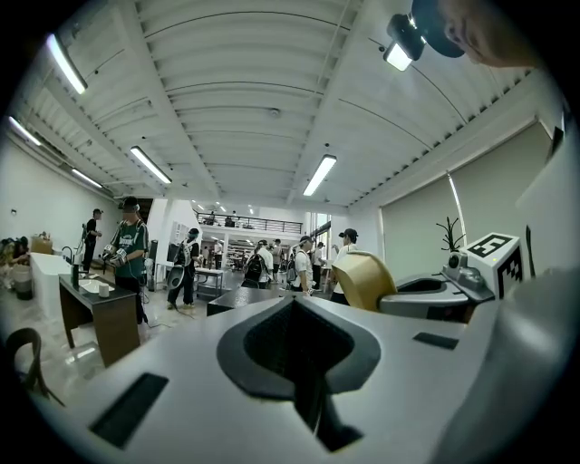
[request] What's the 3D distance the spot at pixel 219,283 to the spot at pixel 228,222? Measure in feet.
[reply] 7.6 ft.
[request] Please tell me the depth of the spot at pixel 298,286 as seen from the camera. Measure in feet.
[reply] 6.6 ft.
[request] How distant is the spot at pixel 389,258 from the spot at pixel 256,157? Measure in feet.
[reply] 11.1 ft.
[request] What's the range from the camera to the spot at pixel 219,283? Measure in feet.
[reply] 9.9 ft.
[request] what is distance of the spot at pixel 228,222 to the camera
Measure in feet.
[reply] 15.2 ft.
